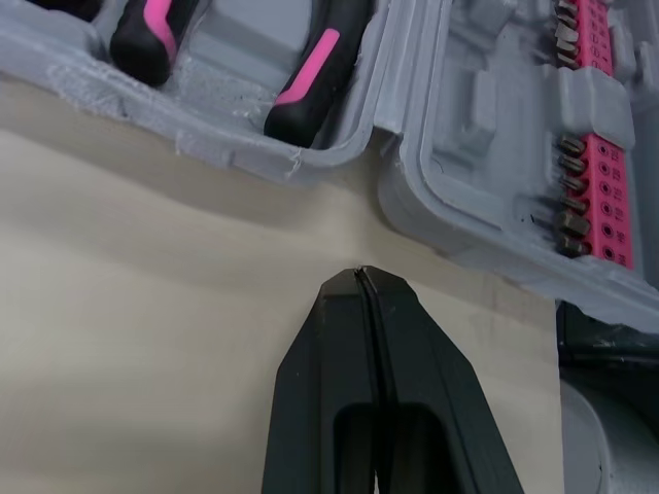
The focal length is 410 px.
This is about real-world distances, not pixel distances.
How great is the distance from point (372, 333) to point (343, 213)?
50mm

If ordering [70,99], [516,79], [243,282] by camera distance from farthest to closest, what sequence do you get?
[516,79] → [243,282] → [70,99]

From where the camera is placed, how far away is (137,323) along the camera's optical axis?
3.39 inches

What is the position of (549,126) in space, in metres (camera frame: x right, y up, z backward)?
(0.080, 0.044, -0.143)

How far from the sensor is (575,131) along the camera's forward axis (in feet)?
0.455

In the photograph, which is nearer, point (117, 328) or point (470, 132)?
point (117, 328)

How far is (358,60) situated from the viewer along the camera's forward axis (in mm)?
99

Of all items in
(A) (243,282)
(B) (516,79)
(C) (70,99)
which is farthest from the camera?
(B) (516,79)

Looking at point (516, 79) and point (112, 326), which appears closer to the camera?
point (112, 326)

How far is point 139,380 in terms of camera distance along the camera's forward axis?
8.3 centimetres

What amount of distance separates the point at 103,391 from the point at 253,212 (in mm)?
51

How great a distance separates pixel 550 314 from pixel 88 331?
0.448ft

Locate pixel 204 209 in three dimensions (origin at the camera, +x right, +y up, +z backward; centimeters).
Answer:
(-2.9, 0.9, -9.7)

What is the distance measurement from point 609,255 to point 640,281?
0.011m

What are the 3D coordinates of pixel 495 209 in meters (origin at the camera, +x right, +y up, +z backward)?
(0.043, 0.010, -0.102)

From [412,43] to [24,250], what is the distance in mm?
101

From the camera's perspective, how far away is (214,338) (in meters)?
0.091

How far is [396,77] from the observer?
97 millimetres

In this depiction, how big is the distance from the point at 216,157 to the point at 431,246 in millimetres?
66

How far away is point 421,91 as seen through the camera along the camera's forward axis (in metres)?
0.098

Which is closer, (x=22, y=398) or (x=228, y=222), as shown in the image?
(x=22, y=398)

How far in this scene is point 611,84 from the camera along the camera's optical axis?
14.4 centimetres

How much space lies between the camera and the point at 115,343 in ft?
0.274
